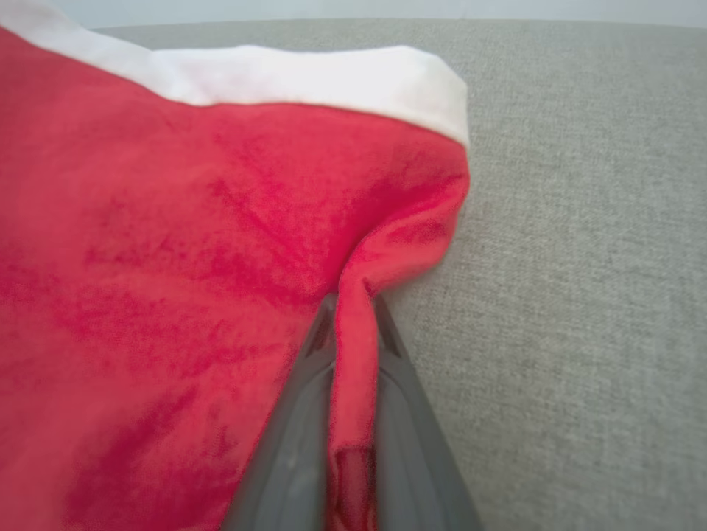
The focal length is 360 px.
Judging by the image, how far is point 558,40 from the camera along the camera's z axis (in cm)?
16.7

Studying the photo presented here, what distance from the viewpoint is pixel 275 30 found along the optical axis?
0.736 feet

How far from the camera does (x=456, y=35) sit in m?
0.187

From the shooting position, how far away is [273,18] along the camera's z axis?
0.238 m

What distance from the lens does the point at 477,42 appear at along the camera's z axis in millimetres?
178
